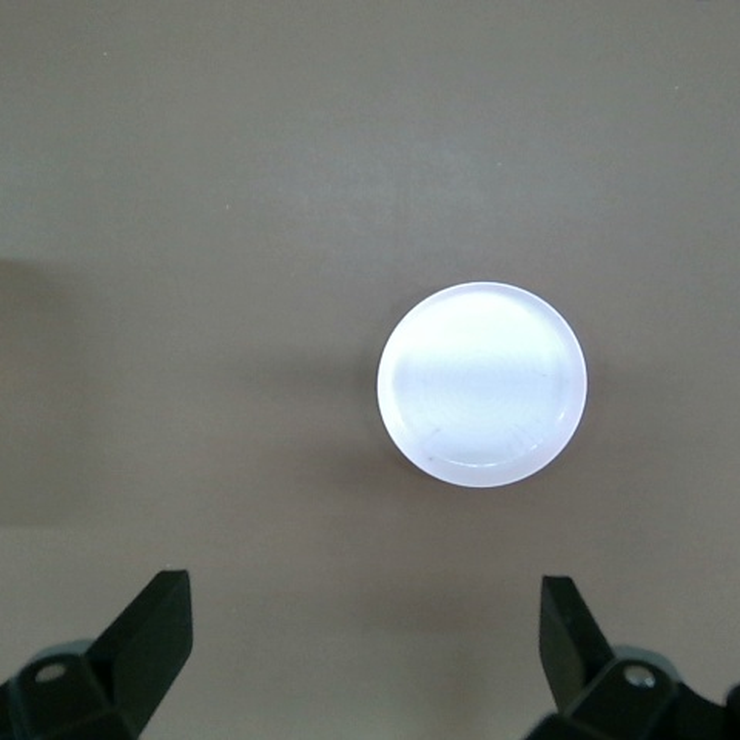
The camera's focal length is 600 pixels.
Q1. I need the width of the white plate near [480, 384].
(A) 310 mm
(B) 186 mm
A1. B

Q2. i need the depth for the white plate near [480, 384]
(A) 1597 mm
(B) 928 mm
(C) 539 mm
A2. C

